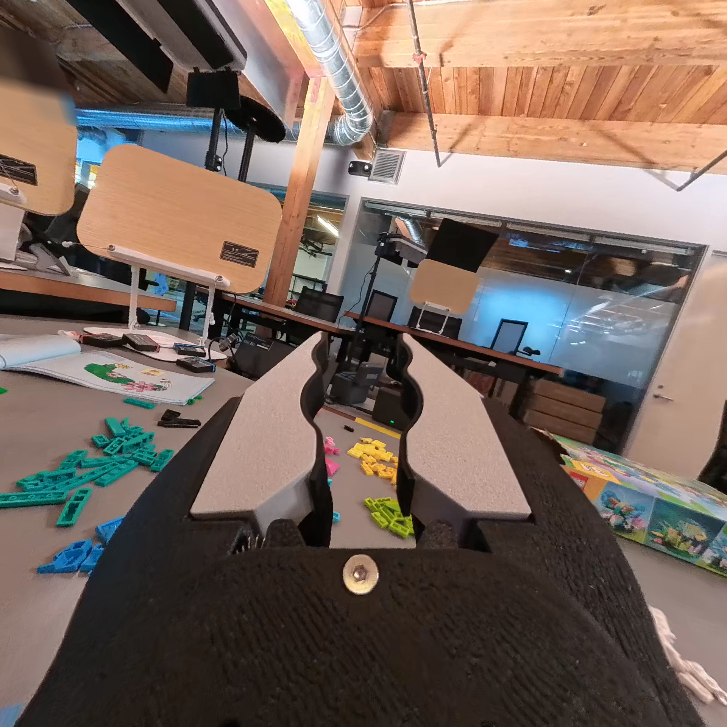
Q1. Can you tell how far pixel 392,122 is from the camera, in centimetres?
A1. 383.4

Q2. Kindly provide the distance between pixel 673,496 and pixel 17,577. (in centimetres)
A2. 57.9

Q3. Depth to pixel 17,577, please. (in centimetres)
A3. 14.8

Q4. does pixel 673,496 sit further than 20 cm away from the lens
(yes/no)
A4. Yes.

